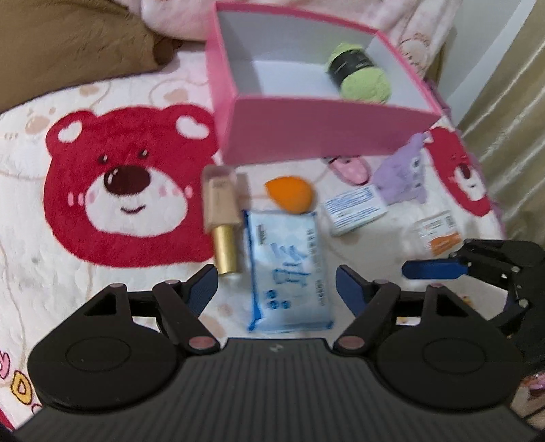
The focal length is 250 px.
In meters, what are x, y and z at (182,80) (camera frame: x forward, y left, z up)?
(0.310, 0.132, 0.187)

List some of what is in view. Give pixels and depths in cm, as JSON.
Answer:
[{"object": "gold tube", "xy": [221, 221], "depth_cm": 23.2}, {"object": "pink box", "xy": [326, 131], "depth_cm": 26.0}, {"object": "blue wipes pack", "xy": [288, 268], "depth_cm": 23.7}]

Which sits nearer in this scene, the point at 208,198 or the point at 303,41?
the point at 208,198

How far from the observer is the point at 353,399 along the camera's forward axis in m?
0.041

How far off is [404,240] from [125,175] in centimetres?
34.7

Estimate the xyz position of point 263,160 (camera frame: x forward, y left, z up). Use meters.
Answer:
(0.290, 0.014, 0.059)

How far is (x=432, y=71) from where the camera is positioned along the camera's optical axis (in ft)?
2.010

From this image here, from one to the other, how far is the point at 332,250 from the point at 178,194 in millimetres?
176

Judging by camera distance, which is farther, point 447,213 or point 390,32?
point 390,32

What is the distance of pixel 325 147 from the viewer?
296 millimetres

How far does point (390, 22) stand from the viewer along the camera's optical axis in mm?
337

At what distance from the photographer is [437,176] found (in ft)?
1.234

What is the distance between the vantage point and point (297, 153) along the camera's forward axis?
0.295 metres

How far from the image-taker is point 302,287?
23.3cm

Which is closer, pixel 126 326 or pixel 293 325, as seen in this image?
pixel 126 326

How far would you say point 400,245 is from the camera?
299 mm

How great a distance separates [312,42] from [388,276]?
1.208ft

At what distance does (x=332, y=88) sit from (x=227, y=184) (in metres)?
0.262
